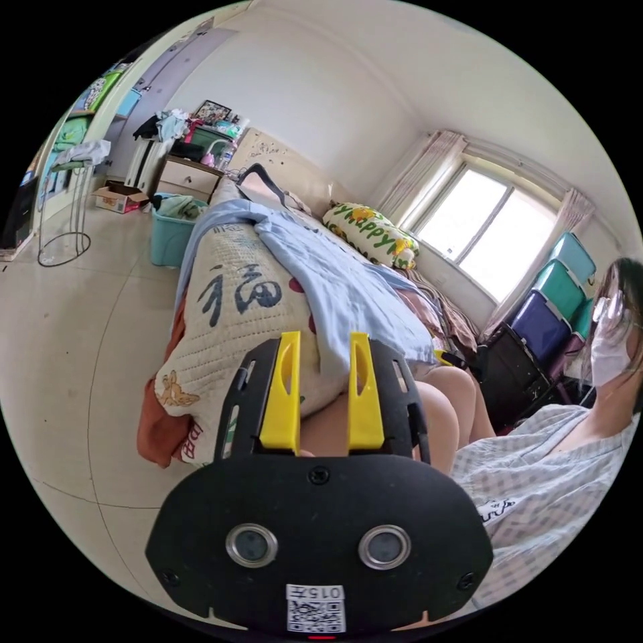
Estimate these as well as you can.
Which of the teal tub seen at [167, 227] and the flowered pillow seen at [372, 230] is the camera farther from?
flowered pillow
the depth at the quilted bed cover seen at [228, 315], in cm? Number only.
17.3
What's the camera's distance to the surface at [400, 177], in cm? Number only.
193.0
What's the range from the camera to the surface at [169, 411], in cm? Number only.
17.3
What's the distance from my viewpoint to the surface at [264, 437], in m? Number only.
0.061
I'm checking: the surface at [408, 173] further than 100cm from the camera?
yes
